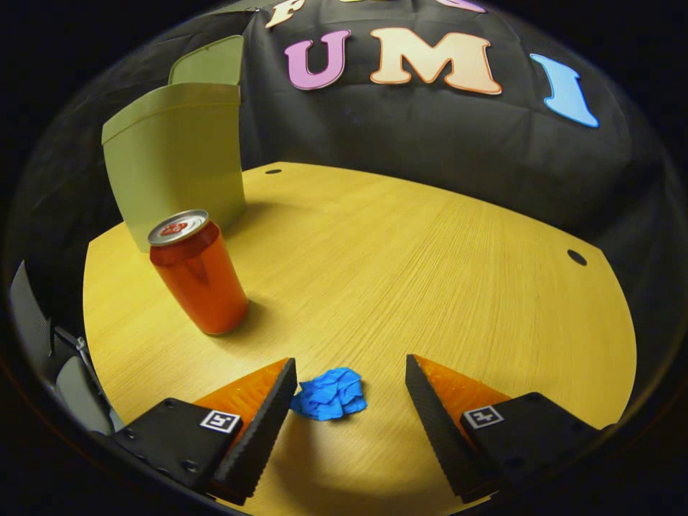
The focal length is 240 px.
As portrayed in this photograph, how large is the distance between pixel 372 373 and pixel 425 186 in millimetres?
590

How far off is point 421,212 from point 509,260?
20.7 centimetres

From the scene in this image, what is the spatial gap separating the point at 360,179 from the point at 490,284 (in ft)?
1.600

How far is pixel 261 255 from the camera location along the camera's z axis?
1.032 feet

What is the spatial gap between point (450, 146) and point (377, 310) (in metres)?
0.557

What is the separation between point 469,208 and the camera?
0.501 m

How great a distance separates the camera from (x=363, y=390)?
6.11 inches

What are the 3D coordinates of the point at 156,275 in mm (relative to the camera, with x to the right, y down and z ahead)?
(-292, 22, 279)

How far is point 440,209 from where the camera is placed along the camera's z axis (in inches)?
18.79

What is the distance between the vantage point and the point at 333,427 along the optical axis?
0.127 metres

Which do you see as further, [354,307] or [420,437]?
[354,307]

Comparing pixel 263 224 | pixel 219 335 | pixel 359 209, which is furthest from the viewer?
pixel 359 209

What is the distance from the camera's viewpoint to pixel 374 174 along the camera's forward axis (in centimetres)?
68.3

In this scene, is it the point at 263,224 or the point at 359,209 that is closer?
the point at 263,224

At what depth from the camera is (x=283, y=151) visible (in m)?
0.832

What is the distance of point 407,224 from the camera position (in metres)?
0.405

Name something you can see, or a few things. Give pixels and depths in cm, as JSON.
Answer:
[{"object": "green bin", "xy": [179, 158], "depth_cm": 22.6}, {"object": "red can", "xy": [201, 280], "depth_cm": 15.8}, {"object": "wooden table", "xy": [437, 273], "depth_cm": 28.6}]

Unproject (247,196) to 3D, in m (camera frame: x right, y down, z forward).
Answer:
(-0.230, -0.172, 0.522)
